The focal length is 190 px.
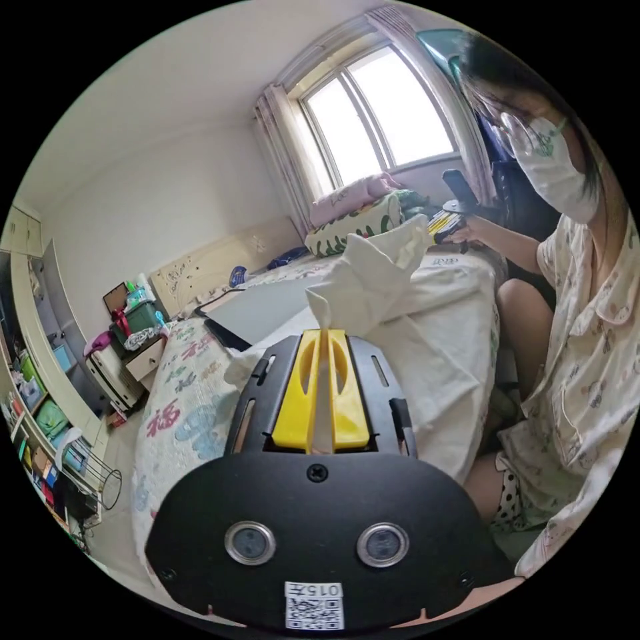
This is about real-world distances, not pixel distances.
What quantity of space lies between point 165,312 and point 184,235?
3.887ft

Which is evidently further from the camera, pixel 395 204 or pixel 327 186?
pixel 327 186

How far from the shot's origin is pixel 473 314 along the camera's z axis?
0.34 meters

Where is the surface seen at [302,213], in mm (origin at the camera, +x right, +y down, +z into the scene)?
(-354, -1847, 2722)

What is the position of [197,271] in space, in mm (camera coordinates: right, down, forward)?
(-1901, -839, 2365)

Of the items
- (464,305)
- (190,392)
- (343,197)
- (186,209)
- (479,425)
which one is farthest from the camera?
(186,209)

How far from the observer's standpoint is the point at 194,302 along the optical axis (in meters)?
2.13

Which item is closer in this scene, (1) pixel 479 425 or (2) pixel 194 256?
(1) pixel 479 425

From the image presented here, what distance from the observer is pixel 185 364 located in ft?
2.42

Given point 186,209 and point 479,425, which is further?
point 186,209

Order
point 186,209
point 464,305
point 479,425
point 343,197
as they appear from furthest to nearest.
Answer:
point 186,209, point 343,197, point 464,305, point 479,425

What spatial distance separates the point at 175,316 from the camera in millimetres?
2190

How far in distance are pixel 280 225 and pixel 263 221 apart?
0.33 m

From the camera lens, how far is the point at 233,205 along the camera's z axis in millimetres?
2509

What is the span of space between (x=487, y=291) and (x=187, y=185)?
146.88 inches

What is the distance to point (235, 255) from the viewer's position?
268.5cm

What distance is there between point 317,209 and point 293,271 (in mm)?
887

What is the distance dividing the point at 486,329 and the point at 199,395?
0.75 meters

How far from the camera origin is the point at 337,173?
7.594ft

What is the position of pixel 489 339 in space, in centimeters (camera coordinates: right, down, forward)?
(32.6, 2.4, 28.0)

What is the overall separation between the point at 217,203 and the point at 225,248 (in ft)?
2.61

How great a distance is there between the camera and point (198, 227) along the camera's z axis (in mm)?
2259

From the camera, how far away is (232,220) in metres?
2.56
